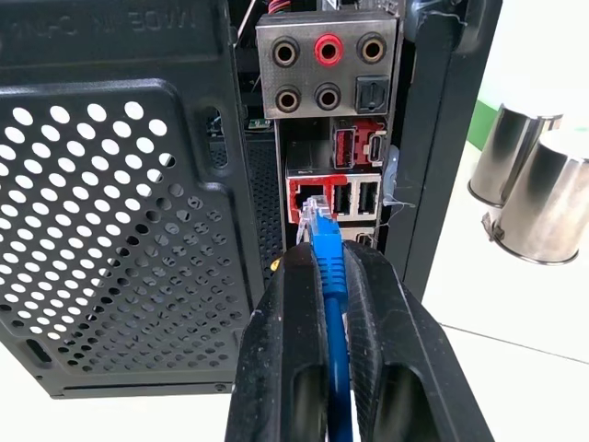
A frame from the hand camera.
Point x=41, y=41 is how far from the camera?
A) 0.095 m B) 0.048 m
A) 0.095 m
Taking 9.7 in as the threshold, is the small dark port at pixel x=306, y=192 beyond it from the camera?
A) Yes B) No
B) No
